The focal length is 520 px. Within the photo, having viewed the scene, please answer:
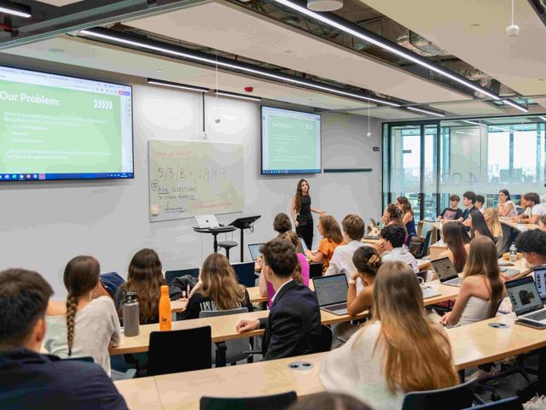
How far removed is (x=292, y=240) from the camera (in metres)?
5.14

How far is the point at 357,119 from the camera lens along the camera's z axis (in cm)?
1276

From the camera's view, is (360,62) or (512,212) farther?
(512,212)

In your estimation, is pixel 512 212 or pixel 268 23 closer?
pixel 268 23

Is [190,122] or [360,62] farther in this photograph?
[190,122]

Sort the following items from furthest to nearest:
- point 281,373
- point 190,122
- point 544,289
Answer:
point 190,122 → point 544,289 → point 281,373

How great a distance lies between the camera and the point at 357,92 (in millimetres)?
9335

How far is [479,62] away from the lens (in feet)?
20.8

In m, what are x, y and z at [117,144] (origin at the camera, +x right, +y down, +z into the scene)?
(-2.14, -0.83, 7.12)

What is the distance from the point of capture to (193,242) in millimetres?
8484

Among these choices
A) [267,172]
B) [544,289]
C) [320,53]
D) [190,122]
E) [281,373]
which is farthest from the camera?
[267,172]

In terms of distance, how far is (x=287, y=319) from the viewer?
112 inches

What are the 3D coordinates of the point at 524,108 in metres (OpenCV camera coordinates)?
(5.57, -2.15, 11.33)

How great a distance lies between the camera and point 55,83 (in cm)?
633

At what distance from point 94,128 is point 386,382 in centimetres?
573

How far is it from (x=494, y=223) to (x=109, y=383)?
6654 mm

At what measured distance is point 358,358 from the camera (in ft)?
7.13

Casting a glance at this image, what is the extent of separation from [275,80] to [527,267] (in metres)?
4.24

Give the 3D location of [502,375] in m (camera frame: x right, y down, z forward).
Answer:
(1.81, 1.34, 4.03)

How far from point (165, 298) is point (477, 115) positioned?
445 inches

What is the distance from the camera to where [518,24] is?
4608 mm

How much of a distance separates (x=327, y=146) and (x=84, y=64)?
256 inches

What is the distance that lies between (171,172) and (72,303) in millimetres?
5264
